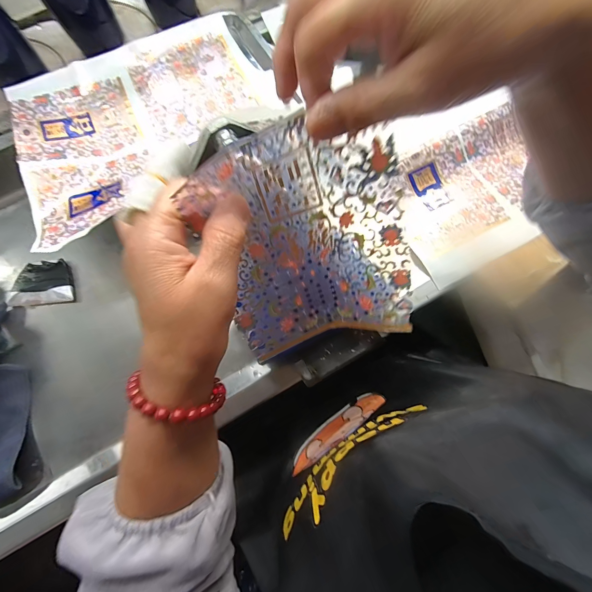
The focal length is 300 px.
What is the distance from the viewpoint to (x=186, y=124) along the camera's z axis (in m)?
0.40

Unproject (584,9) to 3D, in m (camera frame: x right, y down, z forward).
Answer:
(0.112, -0.111, 0.116)

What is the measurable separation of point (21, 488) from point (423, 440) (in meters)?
0.42

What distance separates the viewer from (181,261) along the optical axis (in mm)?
157

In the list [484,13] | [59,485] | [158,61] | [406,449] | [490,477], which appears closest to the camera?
[484,13]

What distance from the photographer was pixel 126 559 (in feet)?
0.55

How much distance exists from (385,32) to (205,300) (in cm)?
14.4

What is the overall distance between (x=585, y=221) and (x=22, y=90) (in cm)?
64.6

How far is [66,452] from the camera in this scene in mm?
358

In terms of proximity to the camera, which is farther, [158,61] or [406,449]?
[158,61]

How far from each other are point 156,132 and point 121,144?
49 mm

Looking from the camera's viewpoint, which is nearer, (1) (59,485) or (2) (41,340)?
(1) (59,485)

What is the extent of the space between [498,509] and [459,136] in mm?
426

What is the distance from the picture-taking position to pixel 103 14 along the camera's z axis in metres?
0.44

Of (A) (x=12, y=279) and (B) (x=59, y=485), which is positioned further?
(A) (x=12, y=279)

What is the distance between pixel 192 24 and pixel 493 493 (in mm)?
623

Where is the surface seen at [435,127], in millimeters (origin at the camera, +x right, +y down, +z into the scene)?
(184, -222, 395)

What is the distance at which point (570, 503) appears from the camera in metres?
0.13

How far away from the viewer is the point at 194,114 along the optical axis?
405 mm

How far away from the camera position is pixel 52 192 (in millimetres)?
354

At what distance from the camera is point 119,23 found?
47.2 cm

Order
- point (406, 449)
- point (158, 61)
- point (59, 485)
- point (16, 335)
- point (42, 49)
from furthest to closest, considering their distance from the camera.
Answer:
point (42, 49)
point (158, 61)
point (16, 335)
point (59, 485)
point (406, 449)

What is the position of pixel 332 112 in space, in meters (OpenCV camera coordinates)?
(0.019, -0.094, 0.153)
